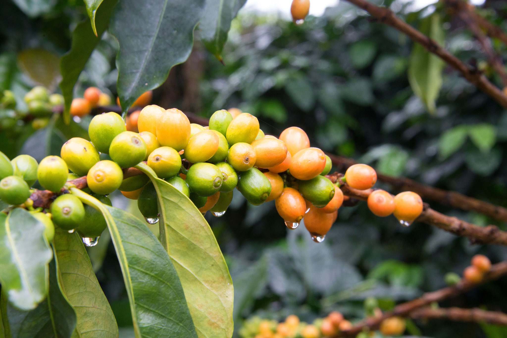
Question: Which has the larger depth value, the orange coffee cherry seen at (269,152) or the green leaf seen at (427,64)?
Answer: the green leaf

Question: How much jaw opening does the green coffee cherry seen at (67,212) require?
Answer: 1.2 cm

Question: gripper aperture needed for the orange coffee cherry seen at (269,152)?
Answer: 1.4 cm

